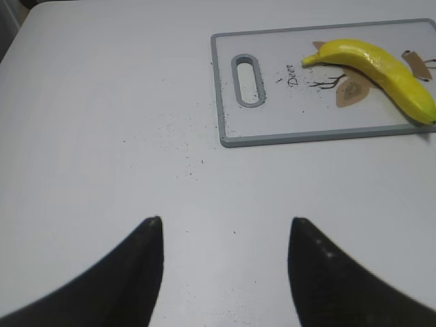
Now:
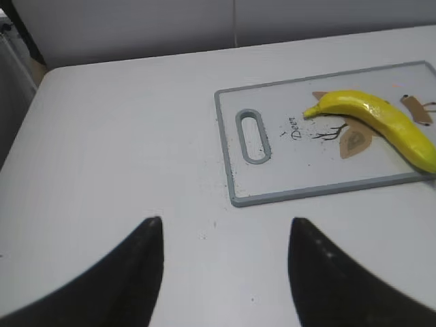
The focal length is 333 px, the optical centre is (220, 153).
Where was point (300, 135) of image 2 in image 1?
[296, 83]
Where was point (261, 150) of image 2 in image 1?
[255, 95]
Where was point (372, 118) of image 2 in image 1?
[372, 69]
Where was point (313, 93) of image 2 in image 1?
[313, 43]
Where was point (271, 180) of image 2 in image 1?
[264, 124]
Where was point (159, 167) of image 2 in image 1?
[148, 105]
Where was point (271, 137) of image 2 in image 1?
[267, 83]
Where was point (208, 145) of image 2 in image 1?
[201, 87]
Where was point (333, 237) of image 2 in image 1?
[322, 181]
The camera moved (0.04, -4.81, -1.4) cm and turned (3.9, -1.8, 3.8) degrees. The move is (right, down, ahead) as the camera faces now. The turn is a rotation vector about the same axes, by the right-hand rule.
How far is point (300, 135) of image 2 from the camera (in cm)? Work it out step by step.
Same point in image 1: (296, 83)
Lens distortion: small
With the camera's turn undone = (296, 83) rotated by (-3.9, 1.8, -3.8) degrees = (302, 101)
Parallax in y = 101 − 135 = -34 px
Pixels from centre = 101 − 153 = -52 px
Depth = (focal length × move down − pixels from centre × move ahead) / parallax = (333 × (-4.81) − (-52) × (-1.4)) / (-34) = (-1601.73 − 72.8) / (-34) = -1674.53 / (-34) = 49.3 cm
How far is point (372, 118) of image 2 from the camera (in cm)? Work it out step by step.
Same point in image 1: (372, 69)
Lens distortion: small
With the camera's turn undone = (372, 69) rotated by (-3.9, 1.8, -3.8) degrees = (377, 82)
Parallax in y = 82 − 118 = -36 px
Pixels from centre = 82 − 153 = -71 px
Depth = (focal length × move down − pixels from centre × move ahead) / parallax = (333 × (-4.81) − (-71) × (-1.4)) / (-36) = (-1601.73 − 99.4) / (-36) = -1701.13 / (-36) = 47.3 cm
